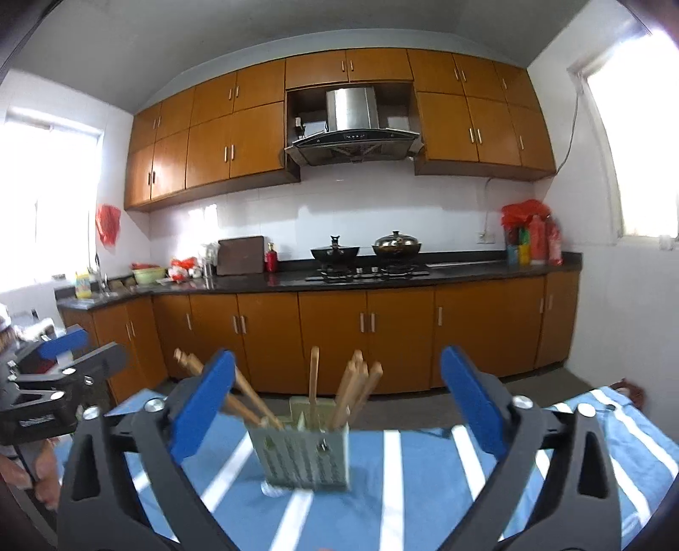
- point-to-point distance the range hood at (x=352, y=127)–the point at (x=335, y=301): 1.14 metres
- d(the hob at (x=397, y=272), the chopsticks at (x=352, y=390)): 1.36 metres
- the chopsticks at (x=352, y=390) depth value: 0.23 metres
- distance camera to the range hood at (x=352, y=127): 1.55 metres
- real distance the point at (x=346, y=62) to the point at (x=162, y=98): 1.71 metres
- the hob at (x=397, y=272) distance from lens: 1.54 metres
- the point at (x=518, y=318) depth value: 1.33 metres
- the point at (x=507, y=435) distance to camera: 0.06 metres
